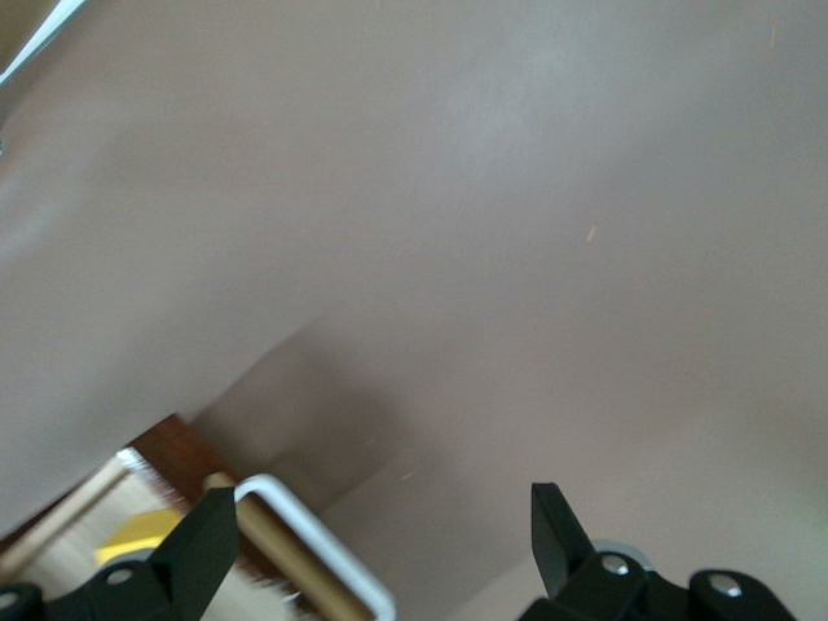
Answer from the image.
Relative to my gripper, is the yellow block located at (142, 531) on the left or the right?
Left
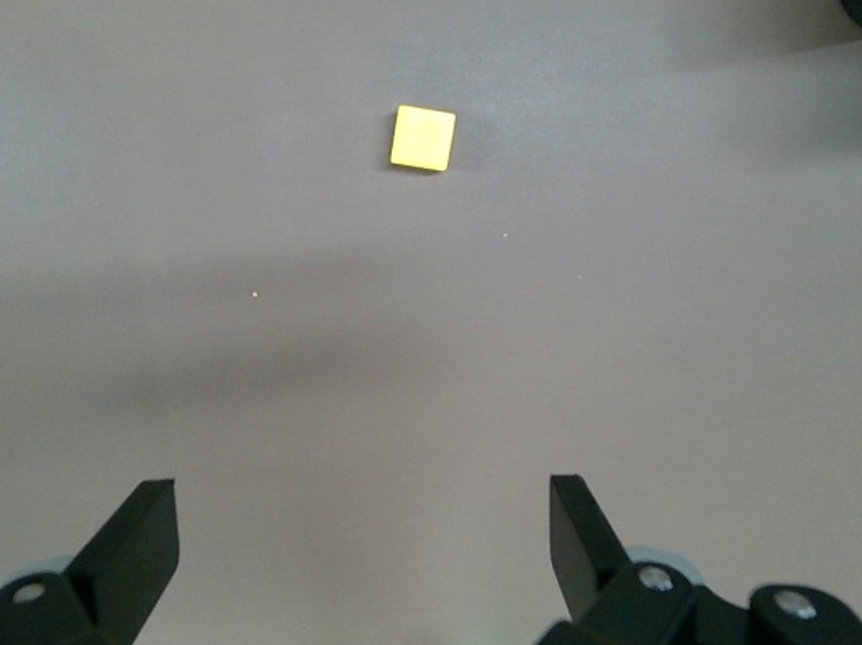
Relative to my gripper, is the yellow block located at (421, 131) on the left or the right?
Right
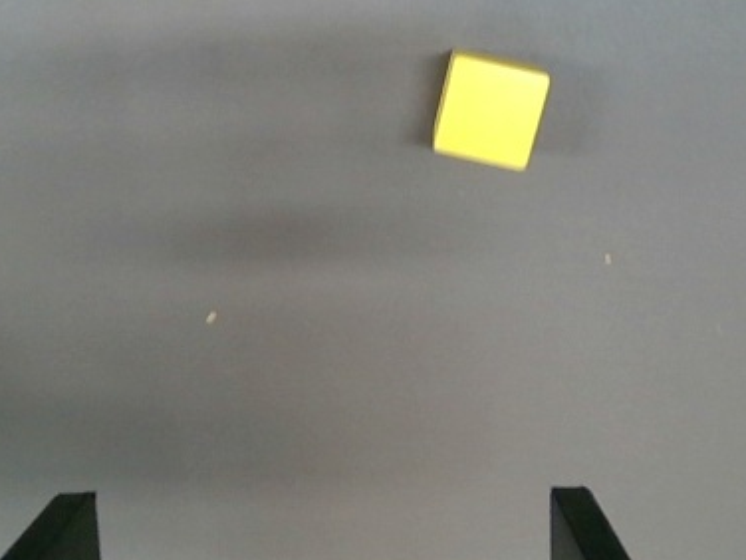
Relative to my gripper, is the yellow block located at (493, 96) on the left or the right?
Right
